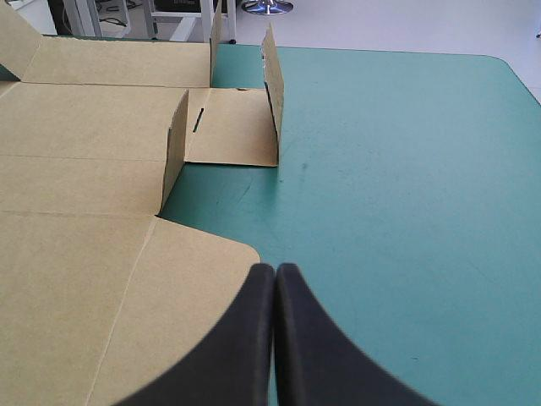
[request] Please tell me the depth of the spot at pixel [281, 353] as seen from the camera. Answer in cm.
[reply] Somewhere near 8.9 centimetres.
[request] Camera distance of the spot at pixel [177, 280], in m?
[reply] Around 0.330 metres.
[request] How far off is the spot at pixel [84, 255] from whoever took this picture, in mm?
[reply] It's about 347 millimetres away.
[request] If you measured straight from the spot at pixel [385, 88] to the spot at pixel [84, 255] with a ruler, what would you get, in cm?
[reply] Roughly 46.2 centimetres in a straight line.
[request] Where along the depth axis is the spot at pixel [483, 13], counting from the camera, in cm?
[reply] It's 273.6 centimetres away.
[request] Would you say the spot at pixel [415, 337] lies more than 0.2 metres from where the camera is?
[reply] Yes
